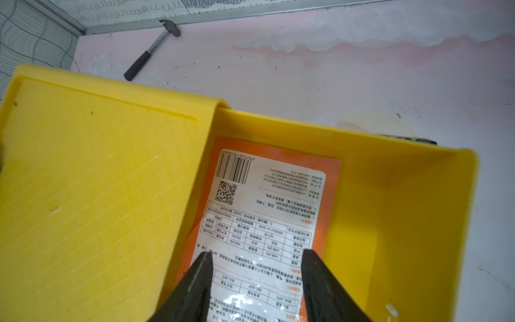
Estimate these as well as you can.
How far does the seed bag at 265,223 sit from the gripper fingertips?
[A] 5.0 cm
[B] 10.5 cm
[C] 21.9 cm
A
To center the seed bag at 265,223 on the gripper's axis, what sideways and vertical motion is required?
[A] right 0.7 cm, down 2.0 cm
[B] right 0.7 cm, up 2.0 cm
A
